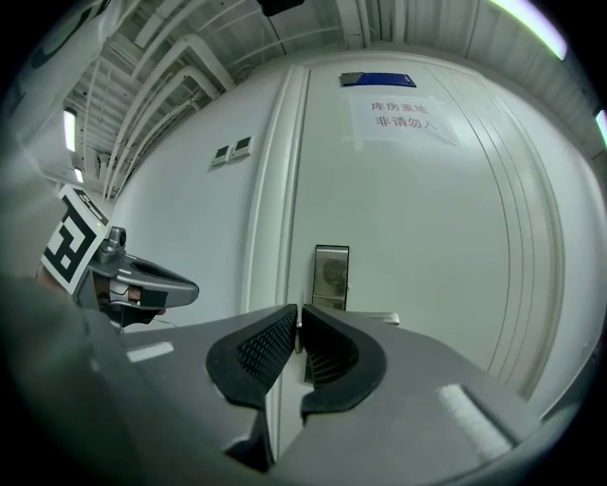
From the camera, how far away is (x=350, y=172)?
0.299 meters

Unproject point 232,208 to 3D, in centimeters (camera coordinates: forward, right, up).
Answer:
(39.5, -21.1, 9.4)

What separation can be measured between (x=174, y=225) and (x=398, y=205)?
801 mm

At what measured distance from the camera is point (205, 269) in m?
0.396

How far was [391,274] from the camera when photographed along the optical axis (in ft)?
0.800

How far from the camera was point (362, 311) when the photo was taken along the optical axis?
0.244 meters

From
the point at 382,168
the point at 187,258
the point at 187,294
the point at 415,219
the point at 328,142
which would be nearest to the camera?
the point at 187,294

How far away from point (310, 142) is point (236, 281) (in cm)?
42.0

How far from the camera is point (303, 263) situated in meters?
0.298

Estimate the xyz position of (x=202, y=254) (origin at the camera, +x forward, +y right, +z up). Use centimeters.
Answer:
(40.9, -33.0, -4.9)

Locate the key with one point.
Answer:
(299,342)

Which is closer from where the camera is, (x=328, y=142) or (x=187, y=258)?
(x=328, y=142)

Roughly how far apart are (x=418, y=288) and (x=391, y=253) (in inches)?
3.43

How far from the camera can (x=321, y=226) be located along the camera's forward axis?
300 mm

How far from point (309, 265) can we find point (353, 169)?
0.773ft

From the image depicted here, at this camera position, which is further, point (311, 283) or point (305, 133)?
point (305, 133)

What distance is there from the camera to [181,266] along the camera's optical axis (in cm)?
44.1

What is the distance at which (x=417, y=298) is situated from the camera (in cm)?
22.0
